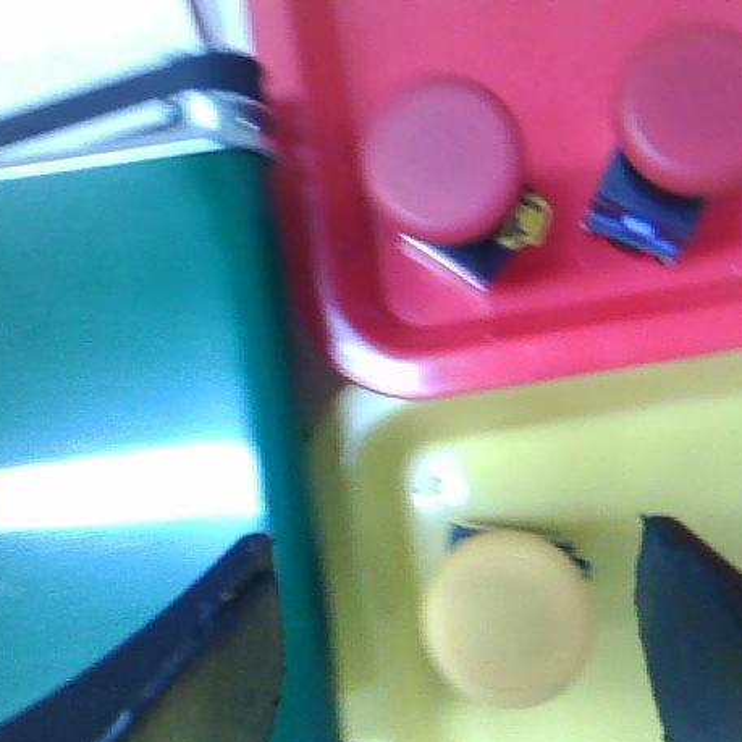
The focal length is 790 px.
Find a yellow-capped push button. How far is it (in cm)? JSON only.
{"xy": [506, 602], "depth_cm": 17.8}
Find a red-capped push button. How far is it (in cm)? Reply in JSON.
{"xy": [700, 101], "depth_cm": 18.0}
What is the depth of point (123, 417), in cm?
19.2
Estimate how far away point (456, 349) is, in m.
0.23
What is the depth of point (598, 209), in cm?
22.9
